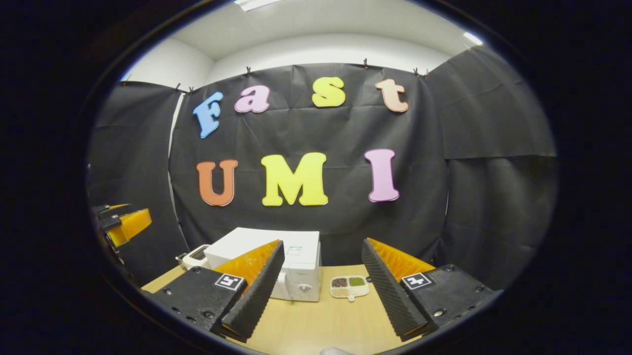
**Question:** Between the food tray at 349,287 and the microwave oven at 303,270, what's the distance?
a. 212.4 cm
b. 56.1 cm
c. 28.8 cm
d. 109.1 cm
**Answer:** c

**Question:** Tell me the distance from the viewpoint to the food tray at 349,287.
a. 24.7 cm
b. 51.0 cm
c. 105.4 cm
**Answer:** b

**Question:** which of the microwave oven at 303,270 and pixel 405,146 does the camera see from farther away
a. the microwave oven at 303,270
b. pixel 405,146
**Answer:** b

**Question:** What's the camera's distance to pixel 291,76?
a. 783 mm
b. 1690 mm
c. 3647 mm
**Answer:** a

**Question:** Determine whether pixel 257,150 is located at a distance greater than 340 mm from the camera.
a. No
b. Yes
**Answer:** b

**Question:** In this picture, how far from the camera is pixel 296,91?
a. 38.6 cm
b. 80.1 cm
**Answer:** b

